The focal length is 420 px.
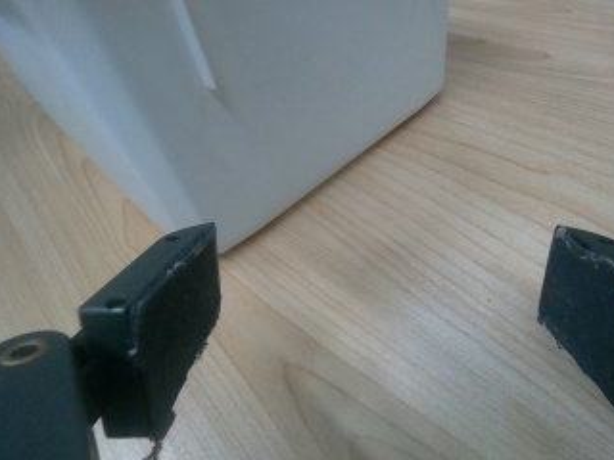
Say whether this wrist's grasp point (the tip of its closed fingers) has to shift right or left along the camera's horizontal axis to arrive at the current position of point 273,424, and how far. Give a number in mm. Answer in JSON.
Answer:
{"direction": "left", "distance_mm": 27}

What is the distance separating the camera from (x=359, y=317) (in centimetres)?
13.9

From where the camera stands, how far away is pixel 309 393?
0.409 feet

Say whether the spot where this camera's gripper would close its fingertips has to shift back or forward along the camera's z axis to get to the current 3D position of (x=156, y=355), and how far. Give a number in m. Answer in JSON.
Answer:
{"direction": "back", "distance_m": 0.042}

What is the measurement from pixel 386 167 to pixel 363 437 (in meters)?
0.116

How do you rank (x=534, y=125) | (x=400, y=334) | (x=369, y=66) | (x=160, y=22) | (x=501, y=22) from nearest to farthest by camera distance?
(x=160, y=22), (x=400, y=334), (x=369, y=66), (x=534, y=125), (x=501, y=22)

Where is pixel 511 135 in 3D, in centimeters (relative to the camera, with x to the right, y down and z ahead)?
(9.5, -4.4, 18.6)

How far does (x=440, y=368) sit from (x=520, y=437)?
0.027 m

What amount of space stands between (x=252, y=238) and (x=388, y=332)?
0.071 m

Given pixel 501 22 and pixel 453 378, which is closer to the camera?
pixel 453 378

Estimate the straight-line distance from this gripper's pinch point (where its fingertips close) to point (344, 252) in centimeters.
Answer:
4.9

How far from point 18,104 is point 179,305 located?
32.9 cm

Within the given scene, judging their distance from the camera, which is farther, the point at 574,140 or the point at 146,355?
the point at 574,140

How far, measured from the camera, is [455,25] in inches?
10.89

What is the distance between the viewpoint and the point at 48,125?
0.287 metres

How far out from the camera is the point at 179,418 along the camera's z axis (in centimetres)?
12.9

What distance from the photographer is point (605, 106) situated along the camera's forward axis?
0.187 metres

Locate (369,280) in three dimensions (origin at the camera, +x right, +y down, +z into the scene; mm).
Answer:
(23, 18, 148)

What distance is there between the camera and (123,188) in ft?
0.626

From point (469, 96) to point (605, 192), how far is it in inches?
3.53

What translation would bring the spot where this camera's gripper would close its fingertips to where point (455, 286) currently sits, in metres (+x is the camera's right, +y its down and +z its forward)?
(0.033, 0.013, 0.027)

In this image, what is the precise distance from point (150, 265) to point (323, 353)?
0.238 ft

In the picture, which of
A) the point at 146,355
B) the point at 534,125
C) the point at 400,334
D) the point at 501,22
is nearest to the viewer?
the point at 146,355

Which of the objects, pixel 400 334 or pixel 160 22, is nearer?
pixel 160 22

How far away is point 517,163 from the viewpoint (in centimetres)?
17.3

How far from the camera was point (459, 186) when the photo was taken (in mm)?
171

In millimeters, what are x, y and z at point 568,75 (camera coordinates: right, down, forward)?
(139, -82, 210)
